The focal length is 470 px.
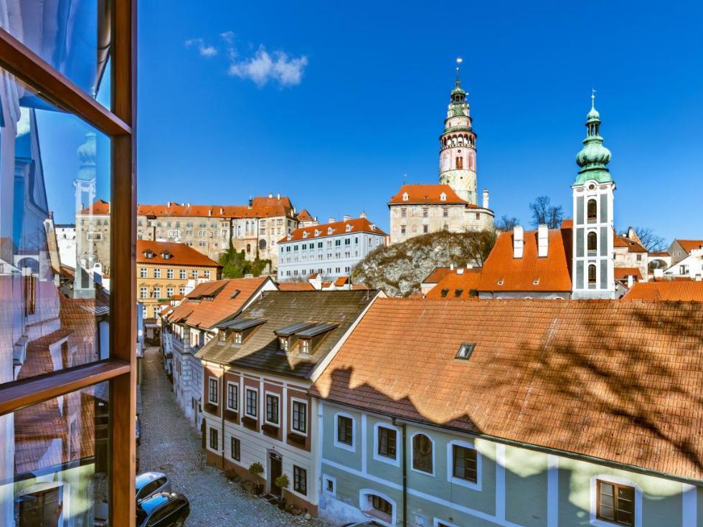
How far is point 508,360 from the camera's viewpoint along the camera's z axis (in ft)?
39.0

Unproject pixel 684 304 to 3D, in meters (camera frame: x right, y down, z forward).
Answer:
(8.02, 0.99, 10.77)

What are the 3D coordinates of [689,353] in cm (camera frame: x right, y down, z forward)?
(734, 197, 969)

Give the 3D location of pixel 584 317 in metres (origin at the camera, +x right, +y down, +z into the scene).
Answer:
(6.07, 1.41, 11.80)

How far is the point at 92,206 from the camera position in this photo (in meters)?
2.32

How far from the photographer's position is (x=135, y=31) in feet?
7.81

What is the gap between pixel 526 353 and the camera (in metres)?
11.8

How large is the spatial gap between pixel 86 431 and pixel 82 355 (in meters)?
0.35

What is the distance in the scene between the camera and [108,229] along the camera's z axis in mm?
2245

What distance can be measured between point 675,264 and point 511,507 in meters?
74.0

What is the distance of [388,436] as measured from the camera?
41.0ft

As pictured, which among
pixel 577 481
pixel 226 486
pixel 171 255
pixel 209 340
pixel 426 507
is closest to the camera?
pixel 577 481

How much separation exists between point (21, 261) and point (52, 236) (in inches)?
10.3

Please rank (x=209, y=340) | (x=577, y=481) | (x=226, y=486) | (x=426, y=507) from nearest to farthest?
1. (x=577, y=481)
2. (x=426, y=507)
3. (x=226, y=486)
4. (x=209, y=340)

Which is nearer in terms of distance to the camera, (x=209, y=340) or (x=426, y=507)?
(x=426, y=507)

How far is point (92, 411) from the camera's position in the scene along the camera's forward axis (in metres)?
2.18

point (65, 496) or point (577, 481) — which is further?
point (577, 481)

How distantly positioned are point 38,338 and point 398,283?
62.6 meters

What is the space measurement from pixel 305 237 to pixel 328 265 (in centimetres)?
712

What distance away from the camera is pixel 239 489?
1663cm

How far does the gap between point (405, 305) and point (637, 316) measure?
7.21 meters

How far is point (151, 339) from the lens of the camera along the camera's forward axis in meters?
50.6

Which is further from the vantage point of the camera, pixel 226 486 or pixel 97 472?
pixel 226 486
